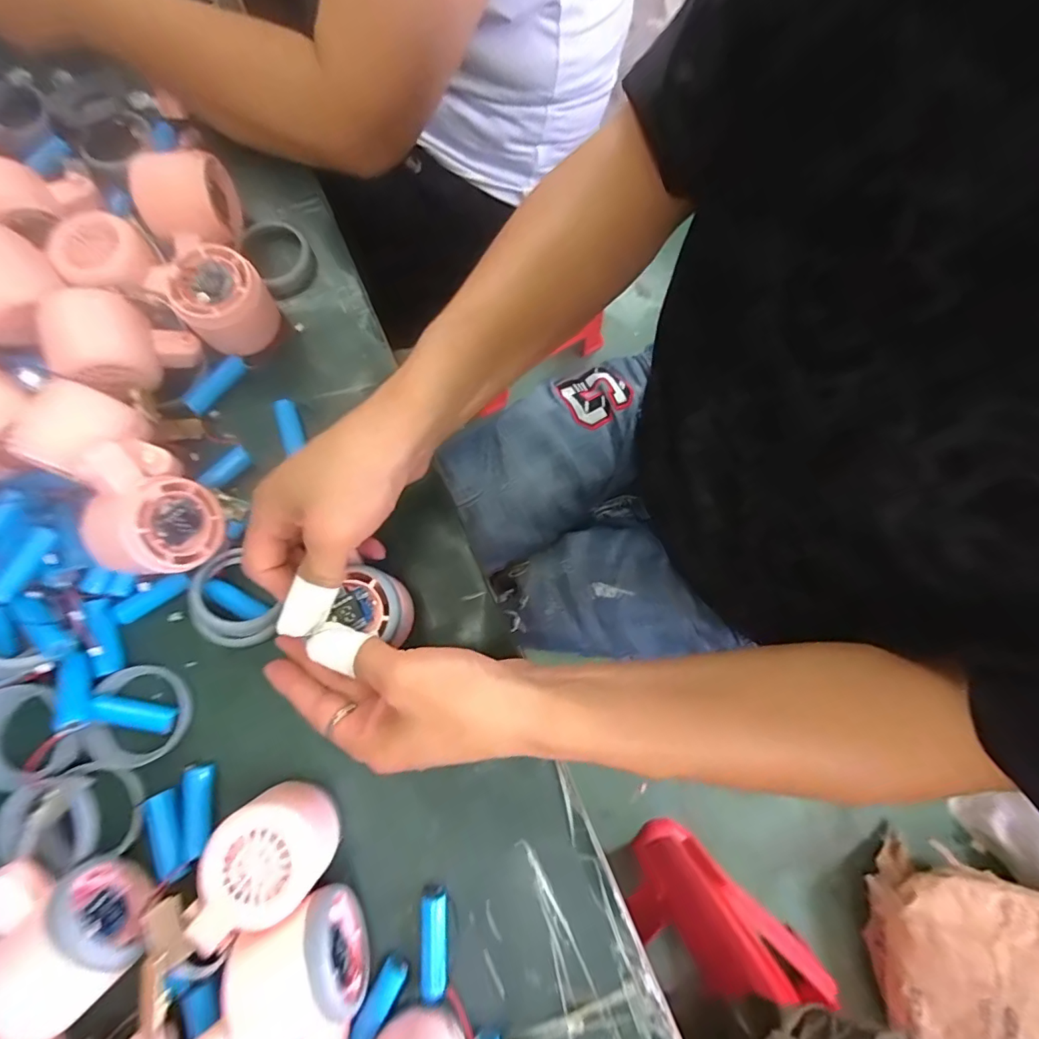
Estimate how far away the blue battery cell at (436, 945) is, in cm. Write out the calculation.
Endpoints: (434, 887), (434, 1004)
Physical span: about 6.8 cm
Span in the image = 1004 - 887 = 117 px
Focal length: about 510 px
Distance = focal length * physical span / span in the image = 510 * 6.8 / 117 = 29.6 cm
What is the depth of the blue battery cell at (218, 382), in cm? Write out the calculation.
Endpoints: (241, 358), (189, 411)
Physical span: about 5.4 cm
Span in the image = sqrt((241 - 189)^2 + (411 - 358)^2) = 74 px
Distance = focal length * physical span / span in the image = 510 * 5.4 / 74 = 37.2 cm
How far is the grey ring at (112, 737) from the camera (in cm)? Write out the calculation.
Endpoints: (82, 728), (189, 728)
Physical span: about 6.7 cm
Span in the image = 189 - 82 = 107 px
Distance = focal length * physical span / span in the image = 510 * 6.7 / 107 = 31.9 cm
